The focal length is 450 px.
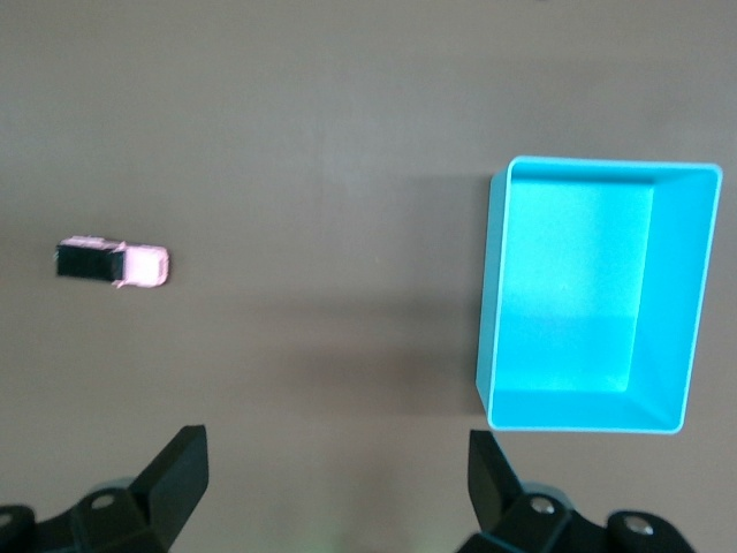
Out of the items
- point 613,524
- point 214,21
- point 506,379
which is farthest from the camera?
point 506,379

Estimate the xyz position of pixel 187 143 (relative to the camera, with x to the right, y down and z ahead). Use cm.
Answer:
(-23.9, -17.5, 57.6)

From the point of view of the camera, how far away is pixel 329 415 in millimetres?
636

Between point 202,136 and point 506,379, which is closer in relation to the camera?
point 202,136

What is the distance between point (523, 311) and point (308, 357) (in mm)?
305

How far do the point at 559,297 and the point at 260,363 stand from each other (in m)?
0.423

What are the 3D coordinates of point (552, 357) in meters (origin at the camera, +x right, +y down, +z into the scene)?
(0.254, 0.111, 0.623)

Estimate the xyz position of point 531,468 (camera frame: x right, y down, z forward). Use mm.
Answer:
(236, 280, 651)

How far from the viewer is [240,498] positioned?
0.655 metres

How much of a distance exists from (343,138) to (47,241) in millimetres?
422

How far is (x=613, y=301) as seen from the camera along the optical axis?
0.611 metres

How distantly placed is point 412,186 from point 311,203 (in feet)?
0.444

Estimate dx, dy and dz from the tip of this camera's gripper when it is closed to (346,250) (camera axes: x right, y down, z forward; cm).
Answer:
(-2.3, -9.7, 43.6)

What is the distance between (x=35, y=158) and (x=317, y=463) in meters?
0.564

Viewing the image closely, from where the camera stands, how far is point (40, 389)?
62.7 centimetres

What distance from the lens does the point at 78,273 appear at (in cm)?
55.8

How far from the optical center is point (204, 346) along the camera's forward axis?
0.619 m

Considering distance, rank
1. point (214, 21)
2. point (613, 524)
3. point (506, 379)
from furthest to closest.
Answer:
point (506, 379) > point (214, 21) > point (613, 524)

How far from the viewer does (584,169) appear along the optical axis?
1.710 ft

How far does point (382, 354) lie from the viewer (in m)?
0.622

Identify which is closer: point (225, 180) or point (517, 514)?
point (517, 514)

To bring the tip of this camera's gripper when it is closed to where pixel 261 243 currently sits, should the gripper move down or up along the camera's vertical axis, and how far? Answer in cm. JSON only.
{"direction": "up", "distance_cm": 10.6}

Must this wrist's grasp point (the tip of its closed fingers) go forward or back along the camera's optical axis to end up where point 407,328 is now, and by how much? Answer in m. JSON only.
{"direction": "forward", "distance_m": 0.453}

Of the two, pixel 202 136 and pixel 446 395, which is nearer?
pixel 202 136

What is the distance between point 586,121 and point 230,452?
0.669m

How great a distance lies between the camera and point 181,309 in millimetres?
611

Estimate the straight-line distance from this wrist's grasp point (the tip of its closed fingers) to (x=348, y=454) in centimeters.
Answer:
52.1
